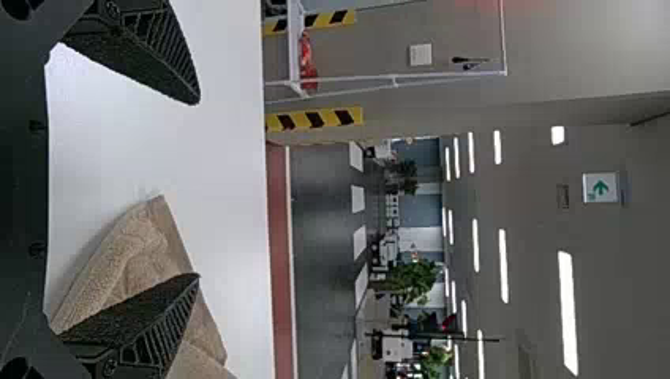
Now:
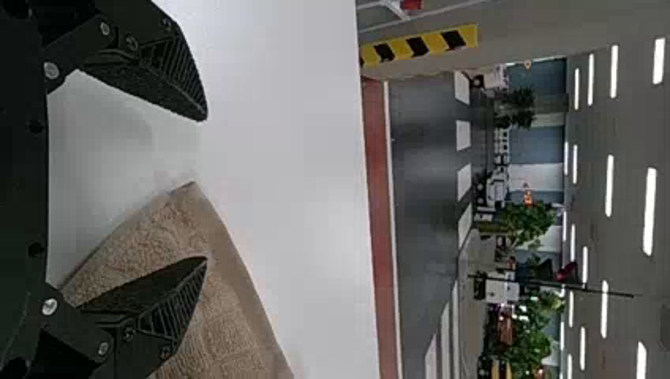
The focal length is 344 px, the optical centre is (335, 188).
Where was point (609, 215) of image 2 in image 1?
[477, 270]
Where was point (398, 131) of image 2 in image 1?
[299, 192]
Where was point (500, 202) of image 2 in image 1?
[392, 262]
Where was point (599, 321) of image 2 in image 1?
[478, 369]
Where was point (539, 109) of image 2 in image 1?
[421, 179]
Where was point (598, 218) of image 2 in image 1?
[470, 273]
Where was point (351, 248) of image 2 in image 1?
[254, 267]
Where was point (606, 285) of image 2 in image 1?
[480, 333]
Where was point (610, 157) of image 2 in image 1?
[475, 220]
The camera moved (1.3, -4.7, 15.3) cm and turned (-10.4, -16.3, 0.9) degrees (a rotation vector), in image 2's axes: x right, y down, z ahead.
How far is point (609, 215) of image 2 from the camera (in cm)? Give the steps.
In image 1: (477, 270)
Lens distortion: small
With the camera's turn undone = (477, 270) rotated by (10.4, 16.3, -0.9) degrees = (605, 211)
Parallax in x = 605 − 609 = -4 px, too small to triangulate
Depth ≈ 654.8 cm
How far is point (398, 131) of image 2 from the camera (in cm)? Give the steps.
In image 1: (299, 192)
Lens distortion: small
With the camera's turn undone = (299, 192) rotated by (10.4, 16.3, -0.9) degrees = (398, 128)
Parallax in y = 128 − 131 = -3 px, too small to triangulate
Depth ≈ 322.1 cm
